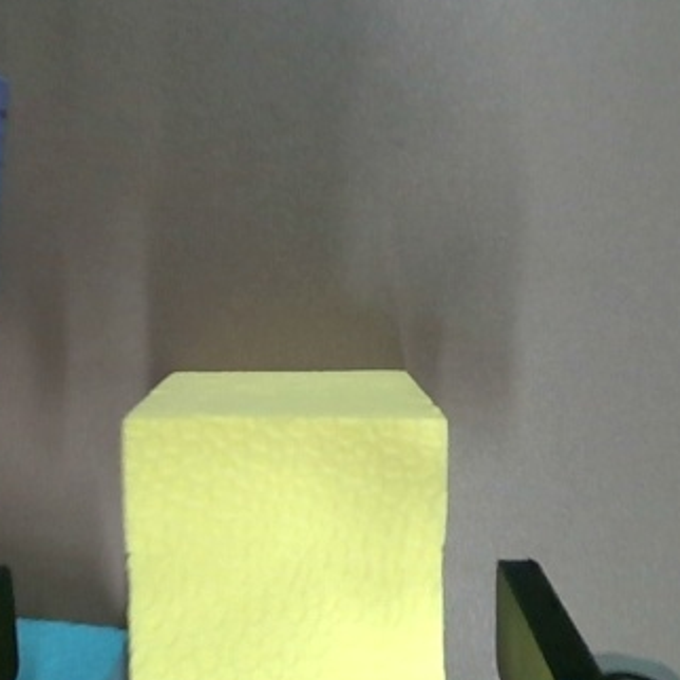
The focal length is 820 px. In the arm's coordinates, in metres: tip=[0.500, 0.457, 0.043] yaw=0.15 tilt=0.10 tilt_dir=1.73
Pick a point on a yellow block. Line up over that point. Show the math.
Yellow block: pixel (286, 493)
Going straight down, the gripper lands at: (256, 573)
Gap right in the image: about 0.006 m
Gap up in the image: about 0.019 m
Image right, in the arm's axes = (cos(yaw), sin(yaw)) = (cos(0.15), sin(0.15)) = (0.989, 0.149)
Image up, in the arm's axes = (-sin(yaw), cos(yaw)) = (-0.149, 0.989)
Move = gap right * image right + gap up * image up = 0.006 * (0.989, 0.149) + 0.019 * (-0.149, 0.989) = (0.003, 0.020) m
Goal = tip + move = (0.500, 0.457) + (0.003, 0.020) = (0.503, 0.477) m
Length of the move = sqrt(0.003^2 + 0.020^2) = 0.02022 m
Already lined up (within 0.02 m)? 0.02022 >= 0.02, so no
